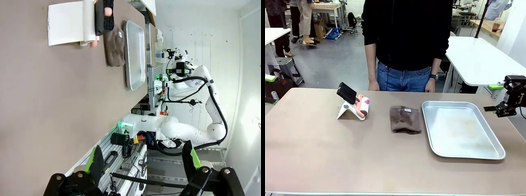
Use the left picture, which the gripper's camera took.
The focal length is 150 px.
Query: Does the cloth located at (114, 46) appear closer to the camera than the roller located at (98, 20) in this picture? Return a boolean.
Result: false
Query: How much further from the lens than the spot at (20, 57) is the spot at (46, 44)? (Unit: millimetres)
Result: 58 mm
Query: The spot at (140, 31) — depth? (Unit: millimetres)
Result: 846 mm
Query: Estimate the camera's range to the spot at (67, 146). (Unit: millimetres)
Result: 368 mm
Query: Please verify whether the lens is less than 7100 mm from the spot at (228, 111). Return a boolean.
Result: true
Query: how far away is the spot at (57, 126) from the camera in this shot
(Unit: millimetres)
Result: 331 mm
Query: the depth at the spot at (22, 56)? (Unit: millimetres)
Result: 221 mm
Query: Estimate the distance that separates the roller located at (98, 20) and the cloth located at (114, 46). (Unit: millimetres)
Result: 285 mm
